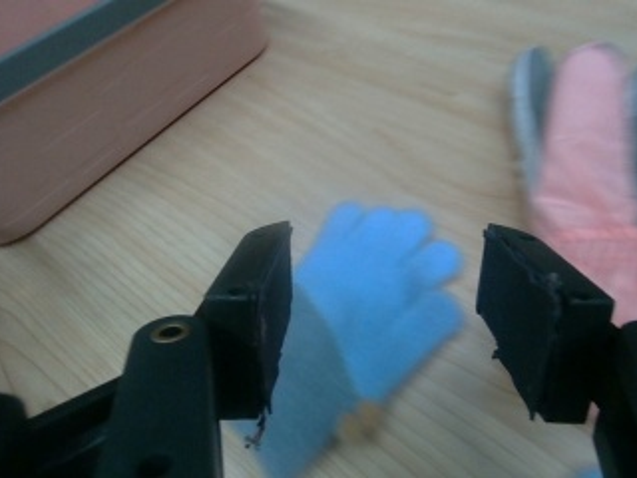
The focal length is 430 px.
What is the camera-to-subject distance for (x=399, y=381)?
0.597 feet

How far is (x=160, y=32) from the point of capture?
0.26 metres

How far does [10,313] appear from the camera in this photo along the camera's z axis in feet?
0.76

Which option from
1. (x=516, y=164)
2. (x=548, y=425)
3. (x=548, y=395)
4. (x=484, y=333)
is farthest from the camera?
(x=516, y=164)

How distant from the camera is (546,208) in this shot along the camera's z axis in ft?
0.59

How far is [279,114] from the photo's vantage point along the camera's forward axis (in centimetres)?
29.6

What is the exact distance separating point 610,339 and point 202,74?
0.974ft

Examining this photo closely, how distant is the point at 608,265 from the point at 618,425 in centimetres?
11.5

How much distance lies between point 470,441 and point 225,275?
135 mm

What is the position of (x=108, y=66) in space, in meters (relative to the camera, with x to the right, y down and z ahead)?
(-0.116, -0.095, 0.245)

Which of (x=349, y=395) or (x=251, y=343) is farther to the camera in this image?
(x=349, y=395)

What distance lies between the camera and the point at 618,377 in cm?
6.4

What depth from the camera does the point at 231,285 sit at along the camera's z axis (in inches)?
2.98

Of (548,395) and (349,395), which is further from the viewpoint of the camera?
(349,395)

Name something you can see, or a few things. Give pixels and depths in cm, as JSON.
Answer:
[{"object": "pink tray", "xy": [72, 98], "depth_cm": 23.8}]

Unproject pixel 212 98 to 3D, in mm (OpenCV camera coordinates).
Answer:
(-76, -101, 316)

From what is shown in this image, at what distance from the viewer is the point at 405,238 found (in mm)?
219

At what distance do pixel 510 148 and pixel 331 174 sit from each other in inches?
4.24
